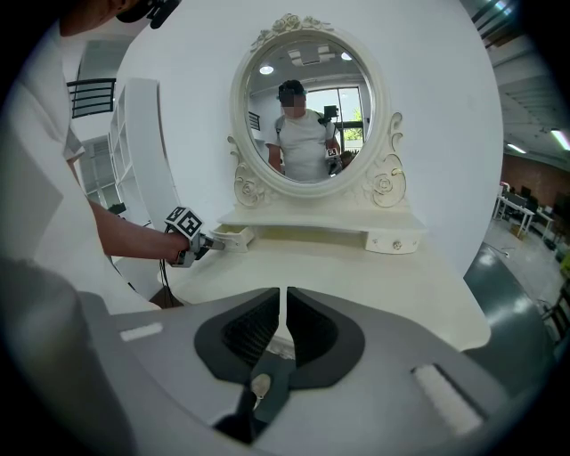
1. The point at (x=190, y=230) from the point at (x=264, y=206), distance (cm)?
32.6
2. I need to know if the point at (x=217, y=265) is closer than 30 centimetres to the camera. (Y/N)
N
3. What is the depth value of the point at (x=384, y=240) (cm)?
35.5
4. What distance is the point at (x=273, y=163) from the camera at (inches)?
19.3
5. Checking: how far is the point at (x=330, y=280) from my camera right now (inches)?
13.0
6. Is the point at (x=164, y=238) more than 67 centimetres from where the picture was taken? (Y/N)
N
